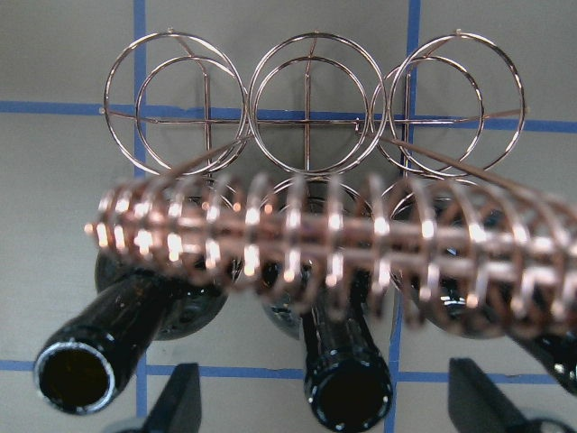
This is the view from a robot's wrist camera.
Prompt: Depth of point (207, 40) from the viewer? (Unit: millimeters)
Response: 355 mm.

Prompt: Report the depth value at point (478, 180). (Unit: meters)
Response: 0.371 m.

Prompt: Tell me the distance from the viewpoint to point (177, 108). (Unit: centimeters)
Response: 36.0 cm.

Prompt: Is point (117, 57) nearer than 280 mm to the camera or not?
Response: No.

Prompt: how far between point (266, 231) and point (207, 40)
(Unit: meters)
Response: 0.256 m.

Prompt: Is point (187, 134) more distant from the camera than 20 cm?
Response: Yes.

